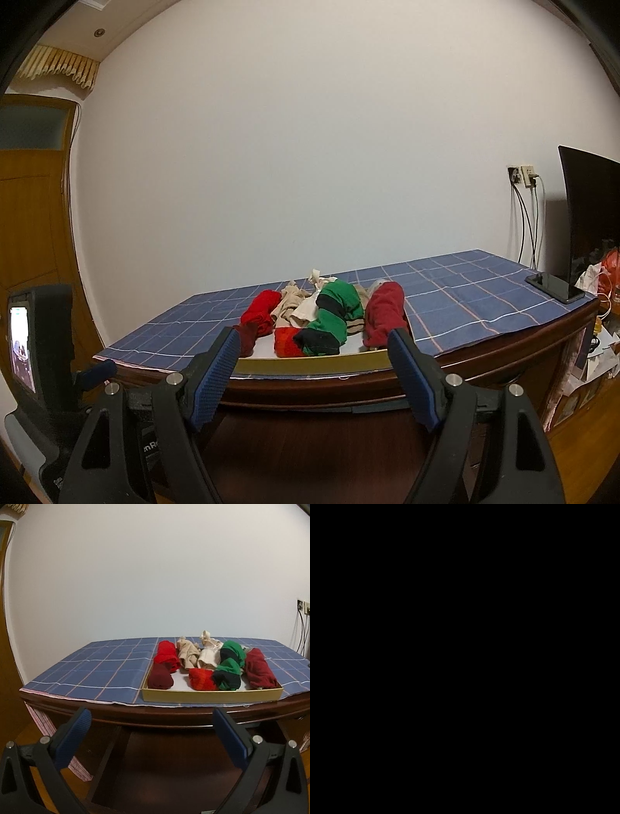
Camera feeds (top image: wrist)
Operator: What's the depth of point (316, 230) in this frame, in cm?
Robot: approximately 80.4cm
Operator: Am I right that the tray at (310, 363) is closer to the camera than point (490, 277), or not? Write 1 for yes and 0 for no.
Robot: 1
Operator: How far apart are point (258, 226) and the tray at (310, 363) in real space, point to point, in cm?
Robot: approximately 62.4cm
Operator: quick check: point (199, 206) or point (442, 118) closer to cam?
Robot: point (442, 118)
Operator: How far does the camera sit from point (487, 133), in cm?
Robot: approximately 60.7cm
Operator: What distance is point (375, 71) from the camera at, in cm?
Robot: approximately 61.4cm
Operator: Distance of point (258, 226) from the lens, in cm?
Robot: approximately 82.5cm
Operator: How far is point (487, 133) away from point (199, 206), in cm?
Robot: approximately 113.1cm
